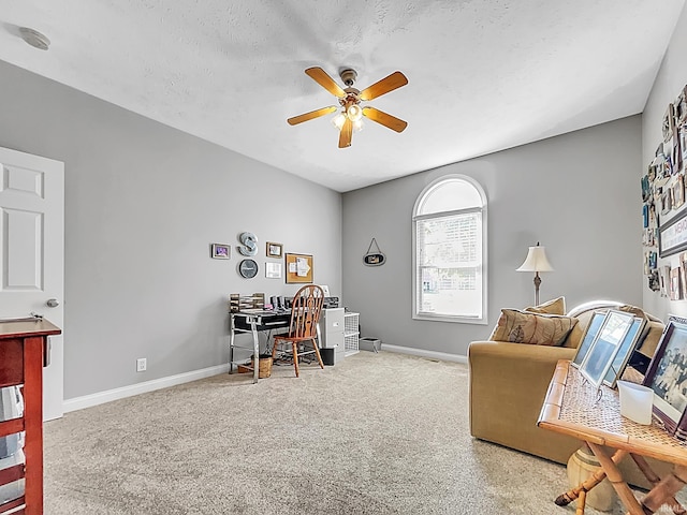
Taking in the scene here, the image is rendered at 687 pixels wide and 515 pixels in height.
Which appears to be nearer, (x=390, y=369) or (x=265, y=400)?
(x=265, y=400)

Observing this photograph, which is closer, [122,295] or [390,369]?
[122,295]

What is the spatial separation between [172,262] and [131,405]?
133 cm

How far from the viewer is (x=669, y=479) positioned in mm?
1142

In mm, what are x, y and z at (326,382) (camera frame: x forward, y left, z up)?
(3467, 171, -1287)

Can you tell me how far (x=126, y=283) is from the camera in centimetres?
308

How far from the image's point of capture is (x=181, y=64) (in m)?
2.43

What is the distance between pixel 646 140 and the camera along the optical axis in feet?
9.84

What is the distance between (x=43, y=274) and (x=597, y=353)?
354 centimetres

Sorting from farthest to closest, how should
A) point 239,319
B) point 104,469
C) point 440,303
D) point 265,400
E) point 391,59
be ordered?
point 440,303 > point 239,319 > point 265,400 > point 391,59 > point 104,469

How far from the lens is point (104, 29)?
2084mm

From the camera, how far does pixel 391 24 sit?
204cm

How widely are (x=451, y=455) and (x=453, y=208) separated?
323 cm

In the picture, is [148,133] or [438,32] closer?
[438,32]

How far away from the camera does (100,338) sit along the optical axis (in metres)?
2.90

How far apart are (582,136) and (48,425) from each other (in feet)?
17.5

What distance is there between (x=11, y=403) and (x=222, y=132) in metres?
2.95

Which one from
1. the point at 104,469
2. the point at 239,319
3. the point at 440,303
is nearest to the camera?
the point at 104,469

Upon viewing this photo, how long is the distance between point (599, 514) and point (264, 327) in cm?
294

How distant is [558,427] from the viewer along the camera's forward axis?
110 cm

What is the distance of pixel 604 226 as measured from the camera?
3.37 m

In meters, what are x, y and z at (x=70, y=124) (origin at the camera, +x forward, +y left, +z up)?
(2.78, 2.25, 1.09)

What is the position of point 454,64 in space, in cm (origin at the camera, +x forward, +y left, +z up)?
(242, -80, 139)
